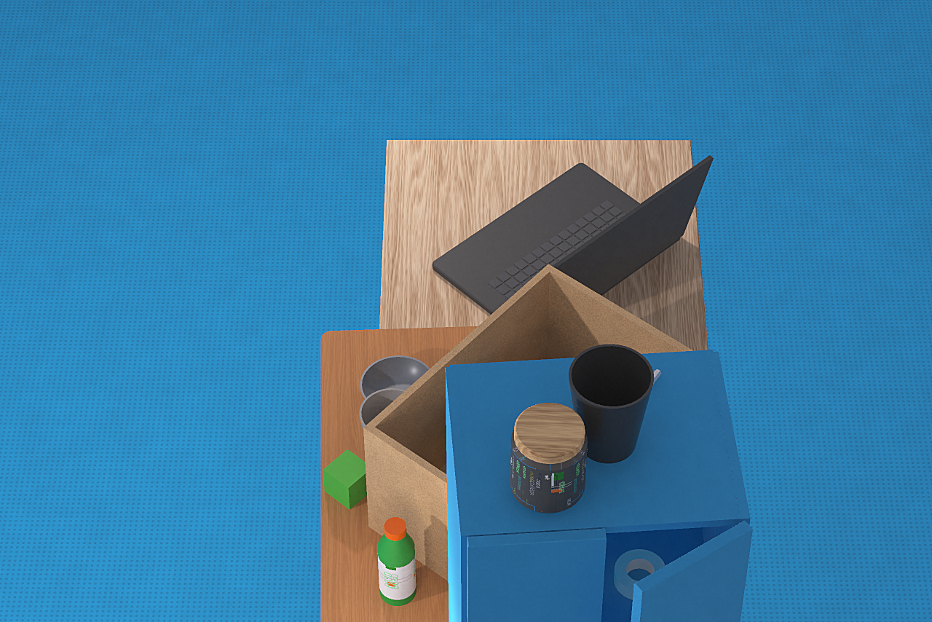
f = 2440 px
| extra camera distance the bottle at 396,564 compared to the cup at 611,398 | 2.2 ft |
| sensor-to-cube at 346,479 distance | 11.4 ft |
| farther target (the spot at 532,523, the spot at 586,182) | the spot at 586,182 |
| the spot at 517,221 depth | 12.7 ft |
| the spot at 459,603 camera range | 8.8 ft |
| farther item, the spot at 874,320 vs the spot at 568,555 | the spot at 874,320 |
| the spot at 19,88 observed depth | 17.7 ft |
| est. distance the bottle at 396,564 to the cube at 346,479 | 0.7 ft |
